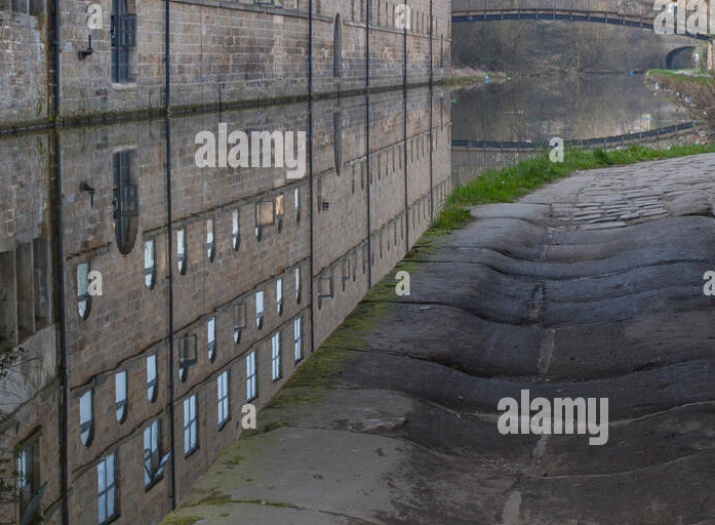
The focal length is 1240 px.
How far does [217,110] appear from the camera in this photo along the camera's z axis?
28.1 metres

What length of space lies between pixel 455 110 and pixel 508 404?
119 ft

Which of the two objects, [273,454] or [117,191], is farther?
[117,191]

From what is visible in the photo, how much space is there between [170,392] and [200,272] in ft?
10.6

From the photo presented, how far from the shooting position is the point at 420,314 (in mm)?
7109

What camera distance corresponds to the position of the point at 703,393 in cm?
543

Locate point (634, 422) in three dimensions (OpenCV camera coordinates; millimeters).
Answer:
(1117, 648, 5183)

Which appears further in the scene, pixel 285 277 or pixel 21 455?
pixel 285 277

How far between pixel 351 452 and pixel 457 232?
617 centimetres

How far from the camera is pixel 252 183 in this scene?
49.9 feet

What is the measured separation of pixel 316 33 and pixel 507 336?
30926 millimetres

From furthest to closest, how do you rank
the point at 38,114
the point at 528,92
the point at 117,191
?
the point at 528,92 > the point at 38,114 > the point at 117,191

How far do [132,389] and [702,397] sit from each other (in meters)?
2.68

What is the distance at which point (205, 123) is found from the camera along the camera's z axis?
23744mm

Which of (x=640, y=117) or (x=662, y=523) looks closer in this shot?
(x=662, y=523)

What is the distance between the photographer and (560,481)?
4527mm

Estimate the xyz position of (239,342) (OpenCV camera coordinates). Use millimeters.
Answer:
(-702, 479, 7364)

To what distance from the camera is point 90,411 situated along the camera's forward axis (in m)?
5.74

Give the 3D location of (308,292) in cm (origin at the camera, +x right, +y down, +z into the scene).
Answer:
(-37, 23, 928)

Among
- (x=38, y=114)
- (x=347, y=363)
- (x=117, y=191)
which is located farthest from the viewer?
(x=38, y=114)

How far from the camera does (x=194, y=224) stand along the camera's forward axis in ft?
38.0

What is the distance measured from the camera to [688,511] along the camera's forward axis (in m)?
4.00

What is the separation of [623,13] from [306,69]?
33977 millimetres
